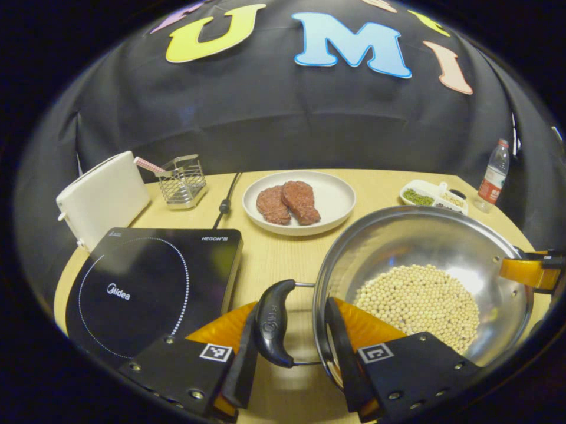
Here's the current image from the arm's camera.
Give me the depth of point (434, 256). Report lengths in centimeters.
20.0 cm
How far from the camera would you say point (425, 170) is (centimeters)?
58.4 cm
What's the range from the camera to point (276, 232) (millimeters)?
295 mm
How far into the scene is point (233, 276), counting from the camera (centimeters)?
19.3 cm
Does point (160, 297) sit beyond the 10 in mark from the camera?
no
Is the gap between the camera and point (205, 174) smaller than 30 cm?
no
